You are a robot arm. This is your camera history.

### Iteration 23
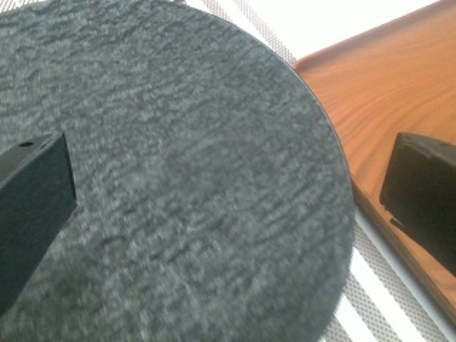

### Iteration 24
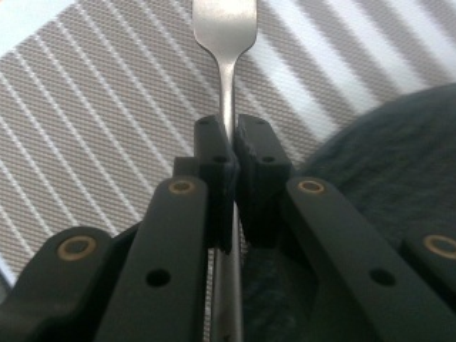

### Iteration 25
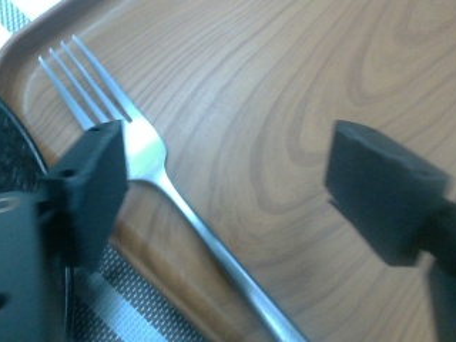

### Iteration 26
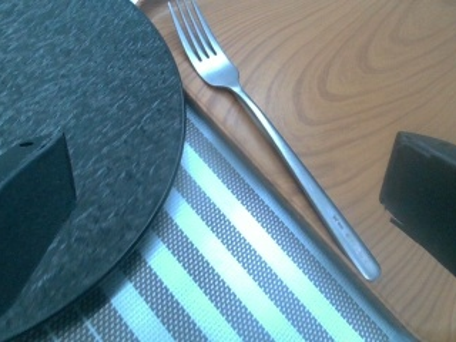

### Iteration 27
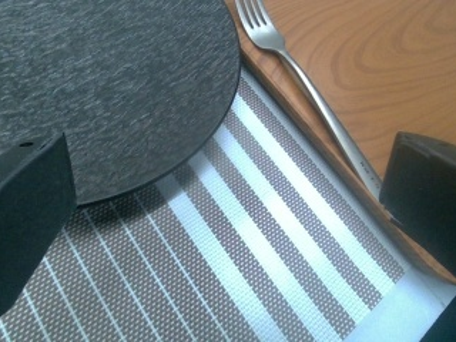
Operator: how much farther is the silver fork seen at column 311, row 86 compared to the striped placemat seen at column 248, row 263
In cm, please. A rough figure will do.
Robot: 5 centimetres.
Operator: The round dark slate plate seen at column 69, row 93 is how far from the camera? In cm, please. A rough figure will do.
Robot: 17 centimetres.
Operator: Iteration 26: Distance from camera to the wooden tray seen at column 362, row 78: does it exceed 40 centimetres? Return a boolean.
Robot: False
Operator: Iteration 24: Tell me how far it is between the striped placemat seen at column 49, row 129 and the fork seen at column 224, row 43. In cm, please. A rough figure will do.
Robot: 9 centimetres.
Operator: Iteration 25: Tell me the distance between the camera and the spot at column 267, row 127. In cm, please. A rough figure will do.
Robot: 15 centimetres.
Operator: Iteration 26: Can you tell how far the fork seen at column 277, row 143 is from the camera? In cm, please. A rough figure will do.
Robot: 18 centimetres.
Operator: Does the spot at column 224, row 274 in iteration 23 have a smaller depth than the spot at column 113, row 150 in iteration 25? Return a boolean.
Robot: False
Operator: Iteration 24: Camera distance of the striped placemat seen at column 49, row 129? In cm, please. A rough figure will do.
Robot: 14 centimetres.
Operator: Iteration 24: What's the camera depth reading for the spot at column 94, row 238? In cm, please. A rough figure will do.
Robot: 6 centimetres.
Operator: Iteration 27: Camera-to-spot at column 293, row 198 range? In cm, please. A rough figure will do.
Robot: 18 centimetres.
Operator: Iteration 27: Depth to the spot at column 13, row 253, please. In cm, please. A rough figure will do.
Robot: 6 centimetres.
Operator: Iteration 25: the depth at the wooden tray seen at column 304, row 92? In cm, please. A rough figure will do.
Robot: 15 centimetres.
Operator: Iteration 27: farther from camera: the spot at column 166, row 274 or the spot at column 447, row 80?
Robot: The spot at column 447, row 80.
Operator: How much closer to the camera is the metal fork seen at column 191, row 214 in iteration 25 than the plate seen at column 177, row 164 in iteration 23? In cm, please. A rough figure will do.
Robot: 3 centimetres.
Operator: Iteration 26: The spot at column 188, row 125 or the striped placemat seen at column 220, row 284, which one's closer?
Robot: The striped placemat seen at column 220, row 284.
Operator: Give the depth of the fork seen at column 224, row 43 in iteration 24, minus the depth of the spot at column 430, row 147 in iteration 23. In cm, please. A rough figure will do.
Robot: 4 centimetres.
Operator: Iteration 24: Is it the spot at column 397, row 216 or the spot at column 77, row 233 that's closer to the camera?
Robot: The spot at column 77, row 233.
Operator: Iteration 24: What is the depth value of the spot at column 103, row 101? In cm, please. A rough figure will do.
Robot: 14 centimetres.
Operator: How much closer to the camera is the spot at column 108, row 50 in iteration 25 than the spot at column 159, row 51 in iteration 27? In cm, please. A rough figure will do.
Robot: 5 centimetres.
